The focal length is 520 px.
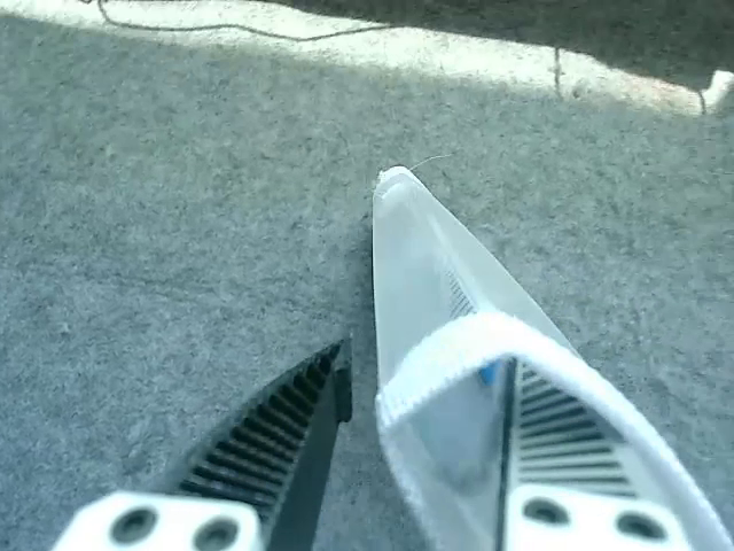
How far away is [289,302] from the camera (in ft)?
1.01

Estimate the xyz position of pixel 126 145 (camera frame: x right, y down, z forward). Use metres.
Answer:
(-0.157, -0.086, 0.339)

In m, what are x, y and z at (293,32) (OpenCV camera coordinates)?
(-0.052, -0.173, 0.367)

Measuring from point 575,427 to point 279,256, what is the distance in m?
0.25

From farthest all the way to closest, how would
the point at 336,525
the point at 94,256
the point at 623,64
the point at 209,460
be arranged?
the point at 623,64 > the point at 94,256 > the point at 336,525 > the point at 209,460

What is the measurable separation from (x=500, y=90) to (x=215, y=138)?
0.20m

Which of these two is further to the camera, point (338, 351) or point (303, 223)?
point (303, 223)

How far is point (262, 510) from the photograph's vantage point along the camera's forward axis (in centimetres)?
8.1

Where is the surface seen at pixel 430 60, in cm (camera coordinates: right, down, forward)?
(4.4, -15.1, 36.2)

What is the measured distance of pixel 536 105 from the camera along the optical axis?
353 mm

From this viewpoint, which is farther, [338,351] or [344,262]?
[344,262]

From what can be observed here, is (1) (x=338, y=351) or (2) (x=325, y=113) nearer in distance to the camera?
(1) (x=338, y=351)

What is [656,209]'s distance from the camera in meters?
0.33

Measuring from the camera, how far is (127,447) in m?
0.28

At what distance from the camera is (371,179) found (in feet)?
1.10

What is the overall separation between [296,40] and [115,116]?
133 mm

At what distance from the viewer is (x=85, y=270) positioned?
1.030 ft

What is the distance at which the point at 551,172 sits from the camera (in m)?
0.34

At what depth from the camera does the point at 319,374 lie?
0.12 metres

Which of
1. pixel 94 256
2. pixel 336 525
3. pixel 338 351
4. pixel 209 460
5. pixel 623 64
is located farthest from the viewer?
pixel 623 64

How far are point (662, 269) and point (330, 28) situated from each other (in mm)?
273

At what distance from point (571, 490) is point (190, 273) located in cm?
27.7

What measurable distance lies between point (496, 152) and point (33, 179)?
0.30m
